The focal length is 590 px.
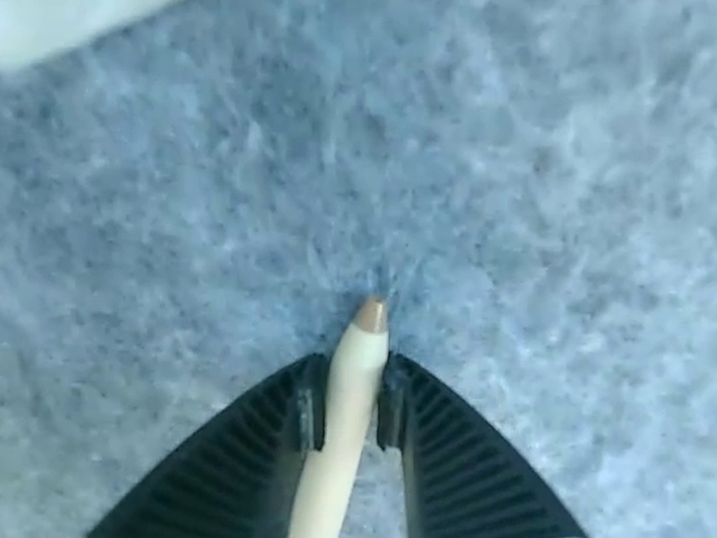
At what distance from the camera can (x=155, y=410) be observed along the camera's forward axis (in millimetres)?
128

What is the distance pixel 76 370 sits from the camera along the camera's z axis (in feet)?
0.411

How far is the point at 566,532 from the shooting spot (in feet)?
0.268

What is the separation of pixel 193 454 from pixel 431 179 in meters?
0.061

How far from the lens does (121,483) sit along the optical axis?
13.6 centimetres

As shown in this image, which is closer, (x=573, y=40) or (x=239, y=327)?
(x=573, y=40)

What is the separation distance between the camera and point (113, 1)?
0.098m

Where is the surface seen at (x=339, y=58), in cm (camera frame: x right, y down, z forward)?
(-0.3, -3.5, 9.9)

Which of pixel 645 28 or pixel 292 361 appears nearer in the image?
pixel 645 28

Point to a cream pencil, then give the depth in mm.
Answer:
[351,373], 112 mm

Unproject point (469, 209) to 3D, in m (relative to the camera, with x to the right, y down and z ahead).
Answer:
(0.020, -0.011, 0.108)

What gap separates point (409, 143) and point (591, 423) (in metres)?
0.071

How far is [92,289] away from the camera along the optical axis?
0.118 metres

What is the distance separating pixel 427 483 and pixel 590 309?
49 millimetres

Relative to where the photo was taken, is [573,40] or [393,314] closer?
[573,40]

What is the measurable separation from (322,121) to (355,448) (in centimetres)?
6.3

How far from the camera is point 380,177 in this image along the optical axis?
106mm

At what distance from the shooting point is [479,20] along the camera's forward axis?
96 millimetres
